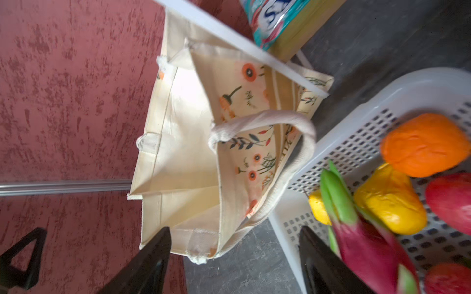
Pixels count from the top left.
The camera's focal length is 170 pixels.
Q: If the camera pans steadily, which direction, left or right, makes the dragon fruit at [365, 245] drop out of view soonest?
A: left
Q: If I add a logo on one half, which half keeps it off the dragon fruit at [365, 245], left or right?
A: left
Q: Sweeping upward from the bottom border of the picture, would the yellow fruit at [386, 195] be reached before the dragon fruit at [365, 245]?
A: no
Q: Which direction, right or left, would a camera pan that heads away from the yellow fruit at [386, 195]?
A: left
